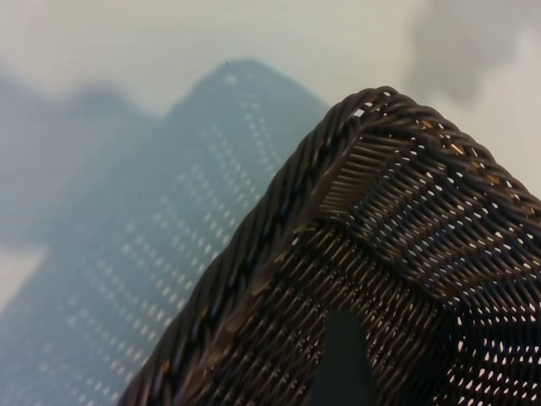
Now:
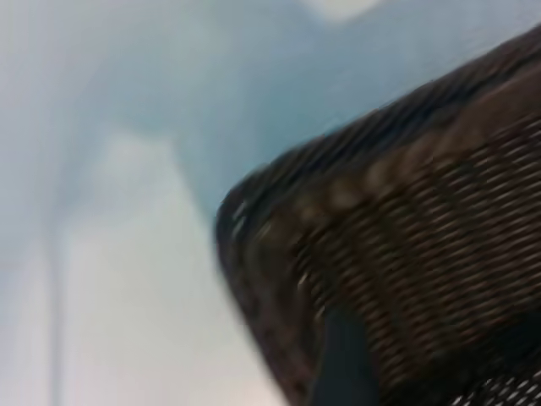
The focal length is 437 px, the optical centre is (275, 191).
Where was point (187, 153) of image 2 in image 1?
out of view
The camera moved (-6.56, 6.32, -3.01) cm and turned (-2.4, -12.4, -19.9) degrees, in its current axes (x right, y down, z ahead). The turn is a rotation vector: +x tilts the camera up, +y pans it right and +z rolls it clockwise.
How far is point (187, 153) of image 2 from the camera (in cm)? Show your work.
Same point in image 1: out of view, so can't triangulate
Depth ~ 16.1 cm
